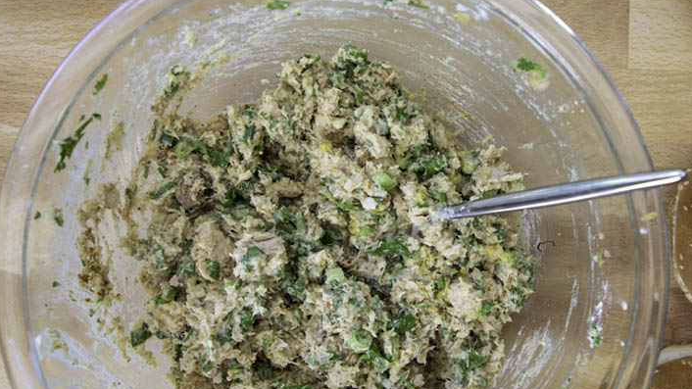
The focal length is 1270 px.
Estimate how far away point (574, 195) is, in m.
0.541
